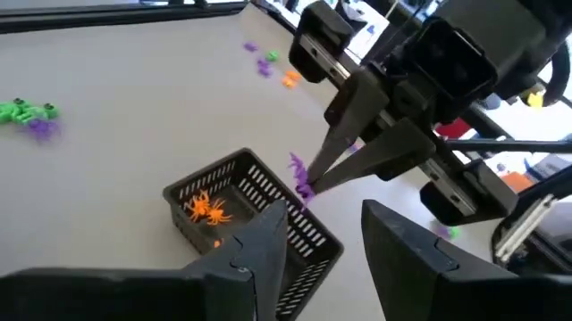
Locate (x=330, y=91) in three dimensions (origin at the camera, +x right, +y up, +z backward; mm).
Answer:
(91, 159, -633)

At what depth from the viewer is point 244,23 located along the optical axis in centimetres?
64.1

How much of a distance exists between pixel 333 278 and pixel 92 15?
49.1 cm

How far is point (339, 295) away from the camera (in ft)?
1.108

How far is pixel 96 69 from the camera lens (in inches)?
14.66

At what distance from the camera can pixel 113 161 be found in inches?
12.17

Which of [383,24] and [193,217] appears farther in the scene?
[383,24]

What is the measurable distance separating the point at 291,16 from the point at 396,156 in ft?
2.145

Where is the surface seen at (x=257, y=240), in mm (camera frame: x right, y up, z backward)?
(-8, -19, -72)

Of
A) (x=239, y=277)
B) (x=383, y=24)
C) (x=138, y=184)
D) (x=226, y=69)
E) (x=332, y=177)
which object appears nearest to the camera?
(x=239, y=277)

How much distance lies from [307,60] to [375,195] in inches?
12.85

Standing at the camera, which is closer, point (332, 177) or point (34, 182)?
point (332, 177)

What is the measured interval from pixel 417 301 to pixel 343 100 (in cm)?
15.7

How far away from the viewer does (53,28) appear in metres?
0.379

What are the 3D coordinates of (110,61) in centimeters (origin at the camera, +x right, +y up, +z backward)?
(-24.3, 13.9, -39.0)

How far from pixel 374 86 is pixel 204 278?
0.175 meters

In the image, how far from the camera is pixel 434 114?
19.4 centimetres

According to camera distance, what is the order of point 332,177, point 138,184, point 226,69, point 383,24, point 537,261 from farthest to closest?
point 383,24 → point 537,261 → point 226,69 → point 138,184 → point 332,177

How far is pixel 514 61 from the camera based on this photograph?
6.14 inches

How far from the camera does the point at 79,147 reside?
30.1 cm

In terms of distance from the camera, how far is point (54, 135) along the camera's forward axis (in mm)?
296

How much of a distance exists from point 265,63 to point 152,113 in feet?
0.914
